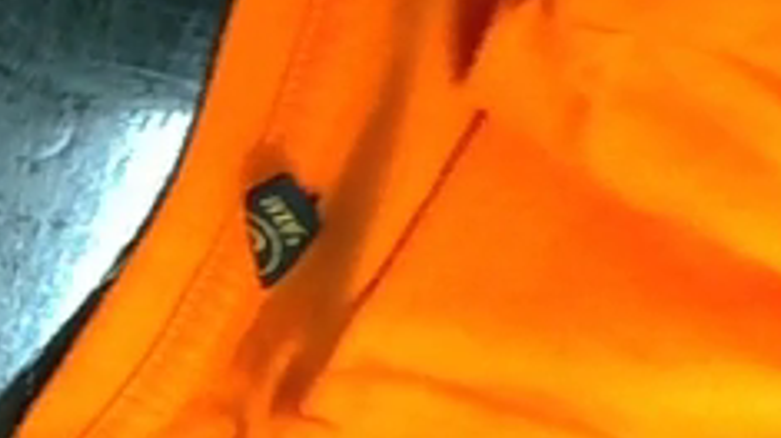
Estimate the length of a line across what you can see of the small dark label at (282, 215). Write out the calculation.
Actual span ~ 1.6 cm
Edges: (276, 177), (292, 272)
Span in pixels = sqrt((292 - 276)**2 + (272 - 177)**2) = 96 px
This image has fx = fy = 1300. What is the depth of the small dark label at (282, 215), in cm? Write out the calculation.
Depth = focal length * actual span / span in pixels = 1300 * 1.6 / 96 = 21.7 cm
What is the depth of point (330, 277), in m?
0.22
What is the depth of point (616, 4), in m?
0.18
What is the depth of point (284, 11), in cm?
20.1
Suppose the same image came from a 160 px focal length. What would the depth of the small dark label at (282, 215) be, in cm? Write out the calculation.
Depth = focal length * actual span / span in pixels = 160 * 1.6 / 96 = 2.7 cm
